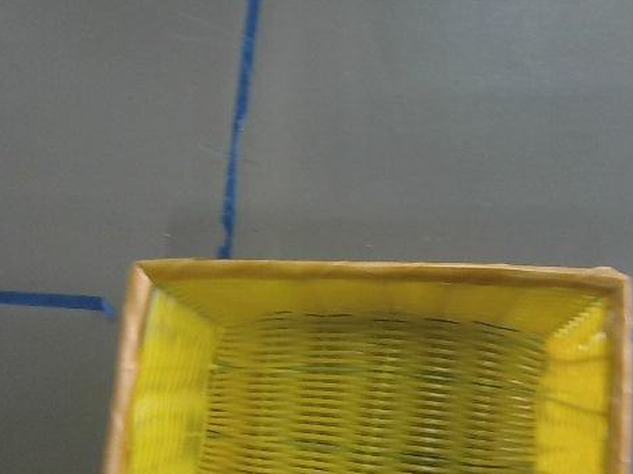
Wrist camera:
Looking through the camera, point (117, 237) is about 0.474 meters away.
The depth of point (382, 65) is 0.436 meters.
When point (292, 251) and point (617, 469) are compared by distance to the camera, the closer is point (617, 469).
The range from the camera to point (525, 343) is 0.379 meters.
